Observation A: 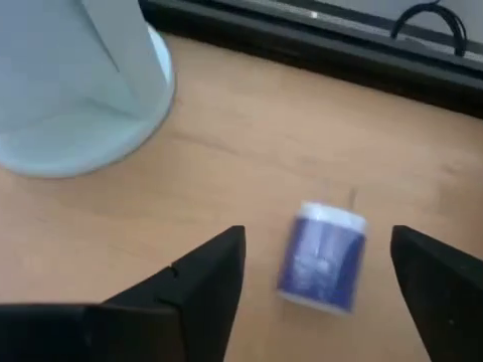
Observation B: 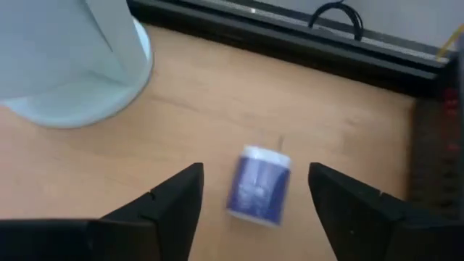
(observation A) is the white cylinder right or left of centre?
Left.
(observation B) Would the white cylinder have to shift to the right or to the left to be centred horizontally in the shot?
Right.
